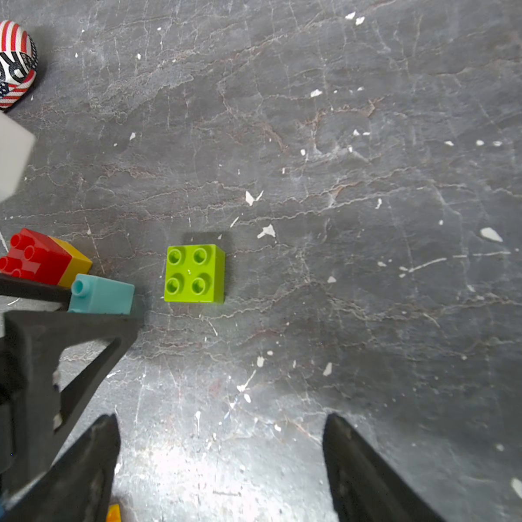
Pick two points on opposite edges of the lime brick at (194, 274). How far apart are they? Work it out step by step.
Physical span ~ 3.1 cm
Endpoints: (194, 302), (196, 245)
Span in the image = sqrt((196 - 194)**2 + (302 - 245)**2) = 57 px
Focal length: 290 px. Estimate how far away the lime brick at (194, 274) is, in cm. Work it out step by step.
Distance = focal length * physical span / span in the image = 290 * 3.1 / 57 = 15.8 cm
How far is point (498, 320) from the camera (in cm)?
13.8
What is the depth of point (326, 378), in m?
0.156
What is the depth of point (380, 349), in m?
0.151
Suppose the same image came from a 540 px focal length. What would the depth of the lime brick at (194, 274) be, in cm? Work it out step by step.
Distance = focal length * physical span / span in the image = 540 * 3.1 / 57 = 29.4 cm
